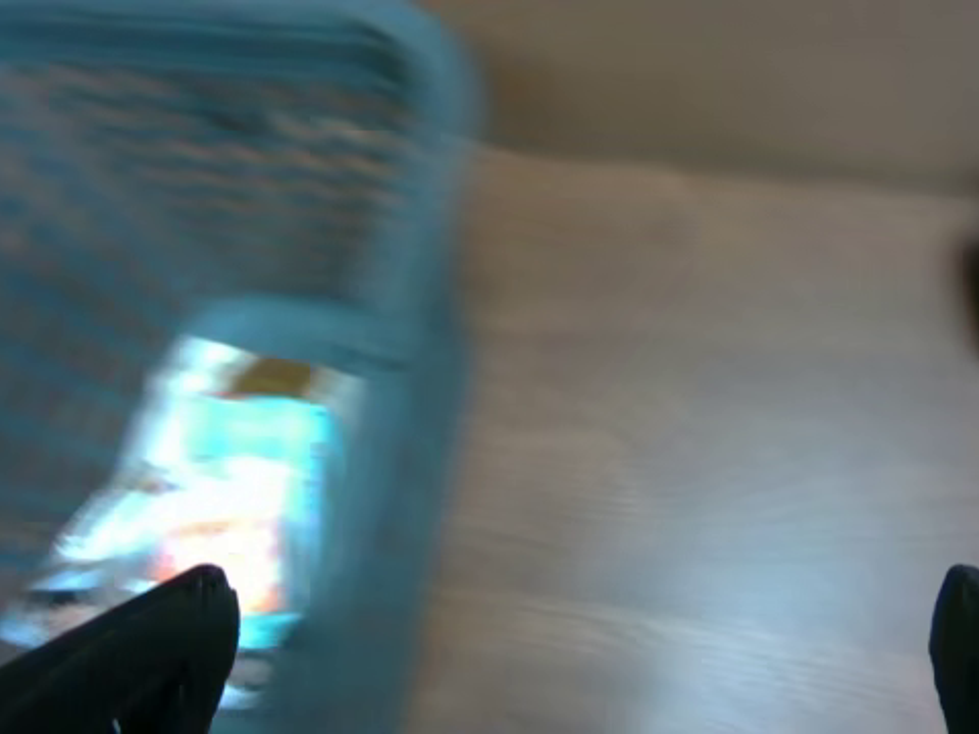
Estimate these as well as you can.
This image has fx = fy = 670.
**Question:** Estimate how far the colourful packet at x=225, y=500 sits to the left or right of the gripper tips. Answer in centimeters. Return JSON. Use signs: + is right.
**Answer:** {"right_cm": -22.8}

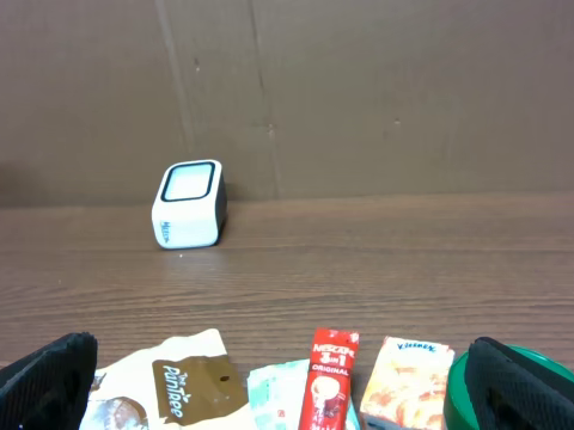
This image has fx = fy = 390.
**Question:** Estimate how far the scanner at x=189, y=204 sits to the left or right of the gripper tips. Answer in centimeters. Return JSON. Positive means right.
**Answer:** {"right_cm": -12.8}

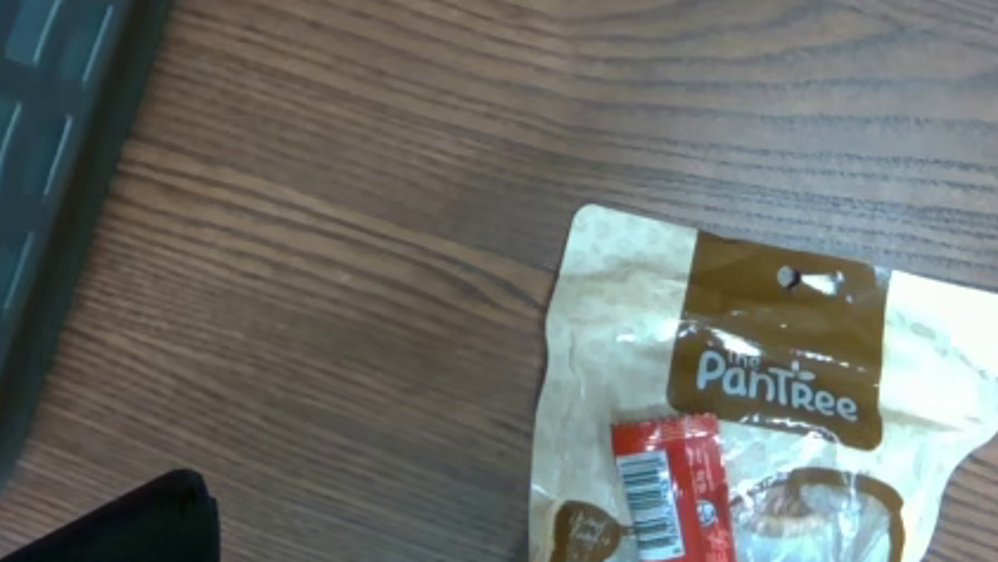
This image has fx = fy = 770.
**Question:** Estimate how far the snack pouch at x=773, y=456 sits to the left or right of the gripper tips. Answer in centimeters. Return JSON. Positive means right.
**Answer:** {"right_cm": 5.2}

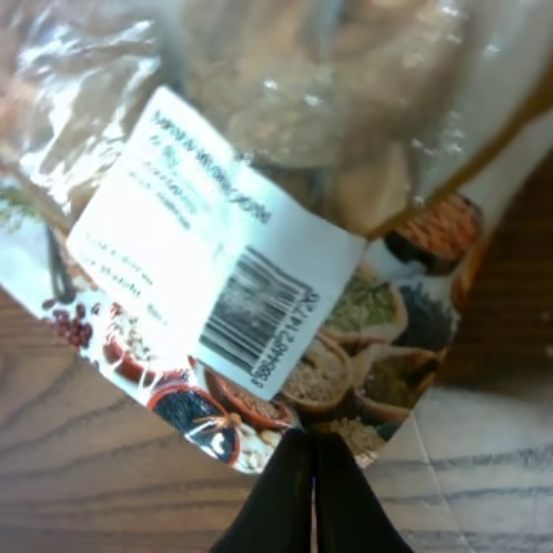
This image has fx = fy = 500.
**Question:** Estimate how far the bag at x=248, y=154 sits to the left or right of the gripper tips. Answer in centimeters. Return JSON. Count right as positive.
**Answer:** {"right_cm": -1.1}

